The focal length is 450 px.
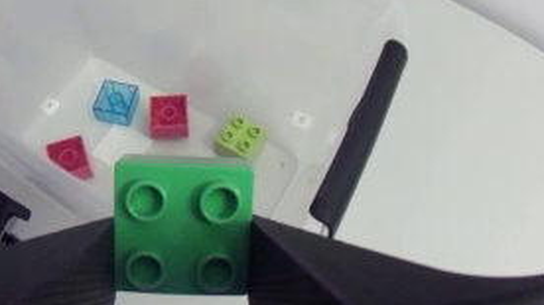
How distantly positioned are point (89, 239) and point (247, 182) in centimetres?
3.6

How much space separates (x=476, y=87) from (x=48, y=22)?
16.94 inches

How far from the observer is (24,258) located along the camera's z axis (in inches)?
2.39

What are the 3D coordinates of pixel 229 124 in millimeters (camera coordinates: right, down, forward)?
(-35, -23, 367)

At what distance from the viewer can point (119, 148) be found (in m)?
0.37

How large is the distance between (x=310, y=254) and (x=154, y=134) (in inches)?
12.27

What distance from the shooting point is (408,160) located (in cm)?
39.8

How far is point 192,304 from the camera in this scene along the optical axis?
31.8 cm

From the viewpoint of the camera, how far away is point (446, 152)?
408 millimetres

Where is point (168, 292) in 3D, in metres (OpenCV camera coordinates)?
(-0.022, 0.032, 0.097)

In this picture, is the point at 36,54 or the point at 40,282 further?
the point at 36,54

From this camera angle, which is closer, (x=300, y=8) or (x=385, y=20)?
(x=385, y=20)

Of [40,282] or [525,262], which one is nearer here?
[40,282]

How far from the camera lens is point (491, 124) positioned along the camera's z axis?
430 millimetres

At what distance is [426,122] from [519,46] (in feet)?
0.67

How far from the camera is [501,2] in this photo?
0.50m

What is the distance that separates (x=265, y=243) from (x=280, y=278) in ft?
0.04

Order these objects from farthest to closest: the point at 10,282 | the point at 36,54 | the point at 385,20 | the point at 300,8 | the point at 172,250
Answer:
the point at 36,54 > the point at 300,8 > the point at 385,20 > the point at 172,250 > the point at 10,282

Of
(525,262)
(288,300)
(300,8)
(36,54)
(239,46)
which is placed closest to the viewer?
(288,300)

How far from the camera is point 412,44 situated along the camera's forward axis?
466mm

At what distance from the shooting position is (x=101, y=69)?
0.40 metres

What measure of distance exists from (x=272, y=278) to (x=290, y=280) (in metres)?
0.01

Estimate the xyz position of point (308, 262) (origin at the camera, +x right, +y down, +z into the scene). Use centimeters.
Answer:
(0.6, 1.7, 6.6)
